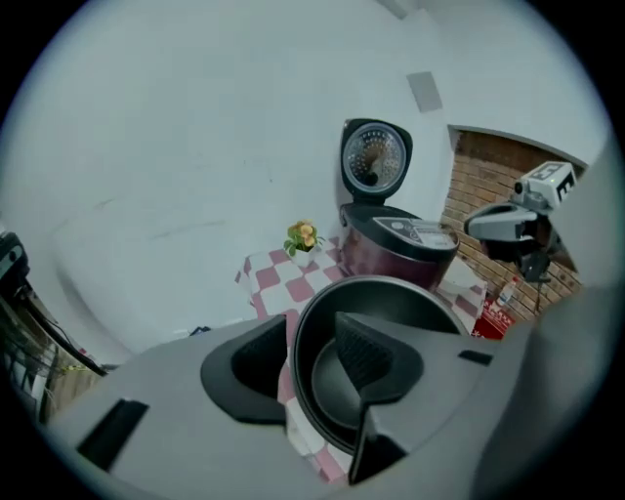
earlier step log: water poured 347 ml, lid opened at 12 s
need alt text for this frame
Fisheye wrist view of a gripper at a dark inner pot, with an open rice cooker and a small flower on a checkered tablecloth.
With point (379,259) as zero, what's the depth of point (325,140)?
about 17.6 cm
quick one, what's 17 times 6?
102
Please give distance of point (385,231) from the rice cooker at (391,250).
about 3.4 cm
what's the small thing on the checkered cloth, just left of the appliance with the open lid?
It's a small potted plant with a yellow-orange flower.
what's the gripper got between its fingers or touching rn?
the rim of a dark round pot
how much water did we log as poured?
347 ml
Please report the distance between the lens and the rice cooker at (391,250).
about 24.1 cm
